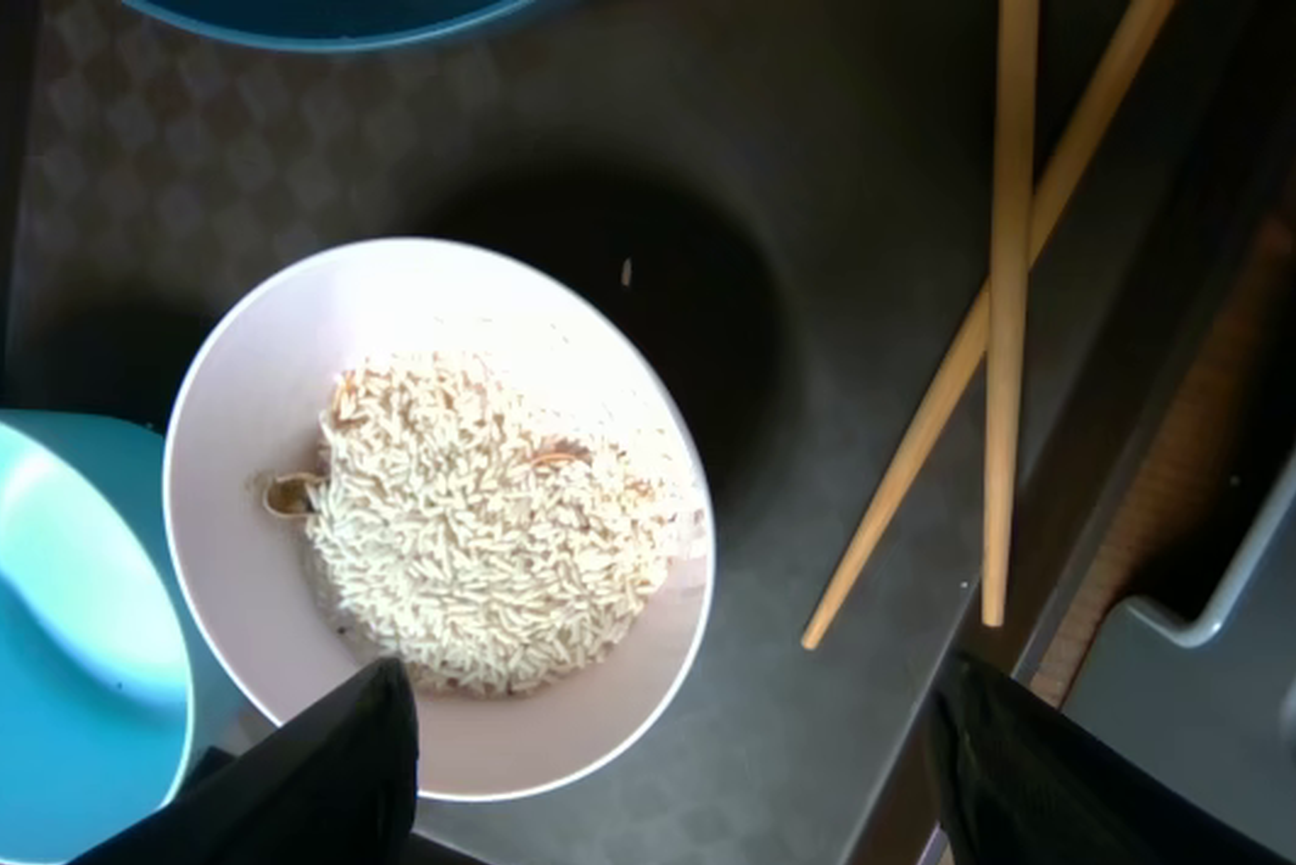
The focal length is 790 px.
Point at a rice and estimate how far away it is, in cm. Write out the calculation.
Position in the image: (490, 527)
Edge pixels: (321, 468), (644, 601)
Size in the image = √((644 - 321)² + (601 - 468)²) = 349 px
Actual size ≈ 8.6 cm
Distance from the camera = focal length · actual size / size in the image = 790 · 8.6 / 349 = 19.5 cm
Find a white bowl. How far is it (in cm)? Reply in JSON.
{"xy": [410, 293], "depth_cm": 17.7}
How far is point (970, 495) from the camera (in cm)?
18.4
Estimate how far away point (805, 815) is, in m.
0.21
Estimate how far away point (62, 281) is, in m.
0.22
